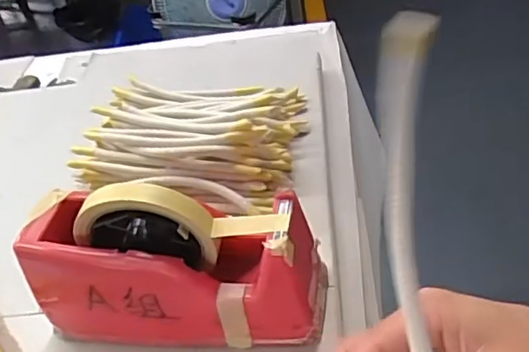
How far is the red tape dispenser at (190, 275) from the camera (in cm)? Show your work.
Endpoints: (17, 261), (326, 269)
Real span ~ 22.0 cm
Span in pixels = sqrt((326 - 17)**2 + (269 - 261)**2) = 309 px
Focal length ~ 560 px
Distance = focal length * real span / span in pixels = 560 * 22.0 / 309 = 39.9 cm
